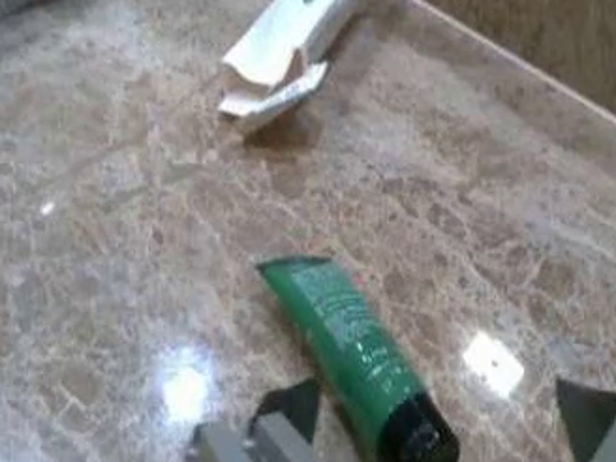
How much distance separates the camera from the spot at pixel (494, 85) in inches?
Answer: 15.1 in
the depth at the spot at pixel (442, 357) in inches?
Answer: 9.8 in
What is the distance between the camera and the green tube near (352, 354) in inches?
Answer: 8.7 in
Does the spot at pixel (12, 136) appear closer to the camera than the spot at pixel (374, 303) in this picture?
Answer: No
